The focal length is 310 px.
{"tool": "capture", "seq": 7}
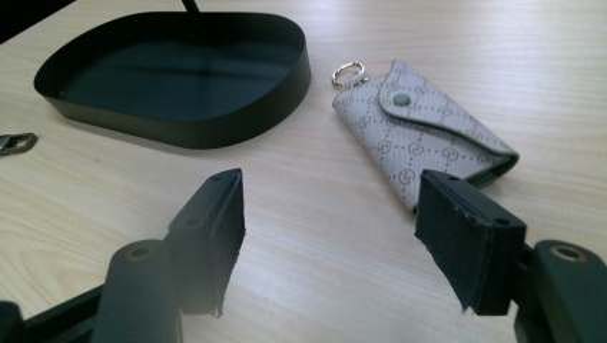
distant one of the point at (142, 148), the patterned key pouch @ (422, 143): The point at (142, 148)
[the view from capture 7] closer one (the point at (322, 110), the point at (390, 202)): The point at (390, 202)
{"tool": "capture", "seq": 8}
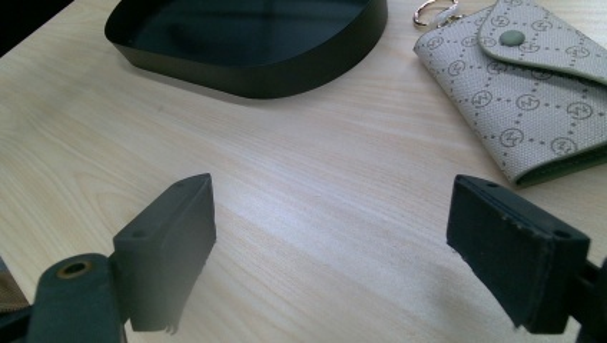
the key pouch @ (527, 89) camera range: 0.138 m
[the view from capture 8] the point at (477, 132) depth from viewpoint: 0.150 m
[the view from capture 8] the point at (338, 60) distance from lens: 0.202 m
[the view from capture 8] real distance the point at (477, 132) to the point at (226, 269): 0.142 m
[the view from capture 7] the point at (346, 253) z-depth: 0.168 m
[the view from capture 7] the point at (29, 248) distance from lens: 0.211 m
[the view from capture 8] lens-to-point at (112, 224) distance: 0.201 m
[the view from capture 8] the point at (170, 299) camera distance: 0.070 m
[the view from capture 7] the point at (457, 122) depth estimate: 0.177 m
